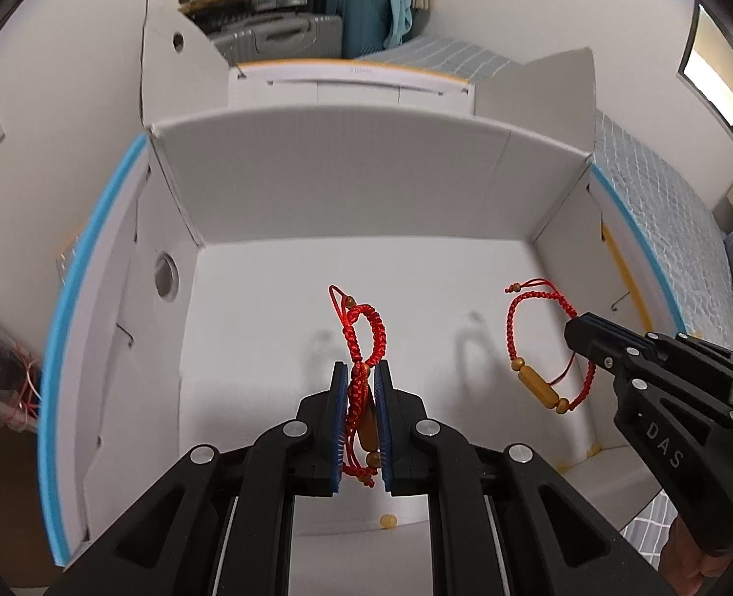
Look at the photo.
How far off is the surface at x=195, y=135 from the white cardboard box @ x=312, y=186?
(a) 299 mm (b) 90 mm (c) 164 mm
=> b
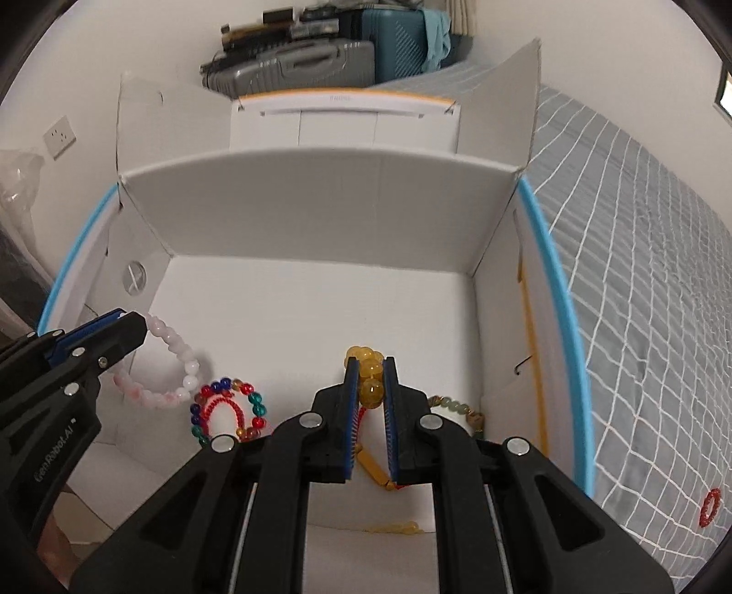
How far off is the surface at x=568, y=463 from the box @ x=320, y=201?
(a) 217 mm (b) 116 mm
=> a
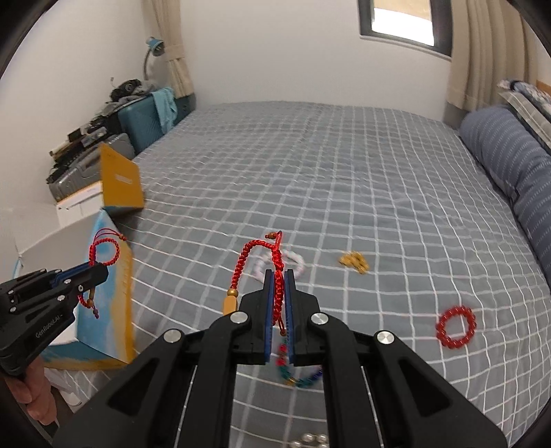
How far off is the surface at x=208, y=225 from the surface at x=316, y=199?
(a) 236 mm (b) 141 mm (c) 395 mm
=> a
